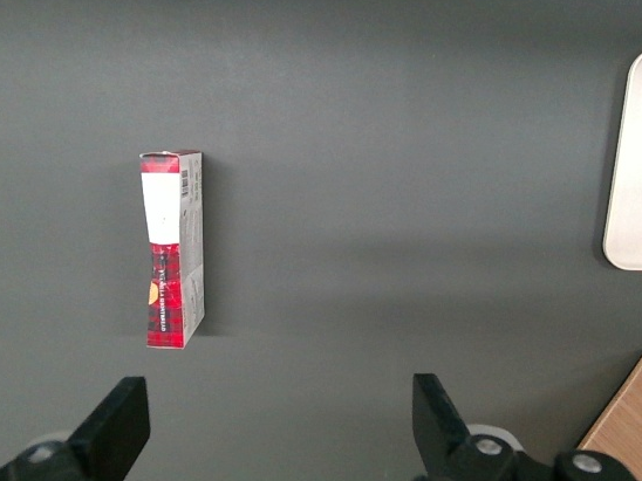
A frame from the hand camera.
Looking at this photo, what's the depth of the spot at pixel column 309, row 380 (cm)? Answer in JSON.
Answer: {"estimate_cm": 57.4}
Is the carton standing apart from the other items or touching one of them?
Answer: Apart from them
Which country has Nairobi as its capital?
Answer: Kenya
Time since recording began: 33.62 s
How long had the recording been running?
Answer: The recording had been running for 33.62 s.
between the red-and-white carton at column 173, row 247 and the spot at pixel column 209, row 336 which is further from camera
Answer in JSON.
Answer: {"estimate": "spot at pixel column 209, row 336"}
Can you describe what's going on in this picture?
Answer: A narrow carton with a red plaid pattern and white panels rests on a plain grey surface. Two black gripper fingers reach in from the bottom edge. A pale, round-cornered object and a wood-toned item are partly visible on the right.
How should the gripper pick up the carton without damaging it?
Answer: Grip its narrow sides gently
